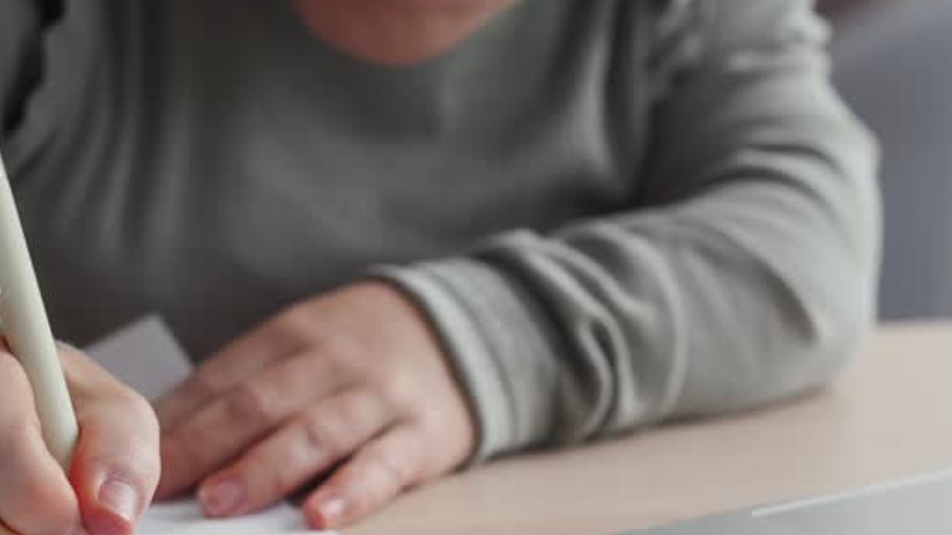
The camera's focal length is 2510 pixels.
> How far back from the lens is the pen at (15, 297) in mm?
The pen at (15, 297) sits about 563 millimeters away.
